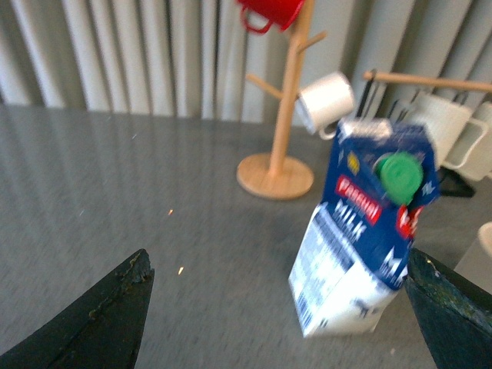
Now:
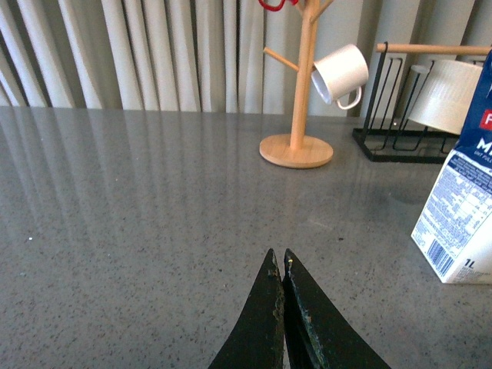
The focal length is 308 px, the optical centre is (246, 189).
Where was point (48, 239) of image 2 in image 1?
[1, 302]
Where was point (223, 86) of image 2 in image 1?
[199, 91]
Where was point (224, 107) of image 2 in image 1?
[200, 111]
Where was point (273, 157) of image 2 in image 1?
[251, 185]
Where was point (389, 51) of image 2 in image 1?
[376, 79]
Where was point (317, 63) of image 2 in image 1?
[301, 91]
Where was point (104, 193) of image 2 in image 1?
[67, 233]
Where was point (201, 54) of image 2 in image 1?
[177, 58]
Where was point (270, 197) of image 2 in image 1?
[247, 238]
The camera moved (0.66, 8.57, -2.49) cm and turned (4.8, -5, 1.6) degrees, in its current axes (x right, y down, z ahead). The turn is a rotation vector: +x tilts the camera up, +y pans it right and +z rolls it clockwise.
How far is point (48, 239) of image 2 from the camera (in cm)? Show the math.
Match in image 1: (1, 302)
Lens distortion: small
Corrected for the turn = (1, 302) rotated by (-4.8, 5, -1.6) degrees = (38, 330)
Shift in y = 330 - 239 = 91 px
Pixels from centre = 330 - 189 = 141 px
Depth = (focal length × move down - pixels from centre × move ahead) / shift = (308 × 8.57 - 141 × (-2.49)) / 91 = (2639.56 - (-351.09)) / 91 = 2990.65 / 91 = 32.9 cm
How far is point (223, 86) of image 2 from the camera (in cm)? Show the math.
Match in image 1: (199, 91)
Lens distortion: small
Corrected for the turn = (199, 91) rotated by (-4.8, 5, -1.6) degrees = (225, 120)
Shift in y = 120 - 86 = 34 px
Pixels from centre = 120 - 189 = -69 px
Depth = (focal length × move down - pixels from centre × move ahead) / shift = (308 × 8.57 - (-69) × (-2.49)) / 34 = (2639.56 - 171.81) / 34 = 2467.75 / 34 = 72.6 cm
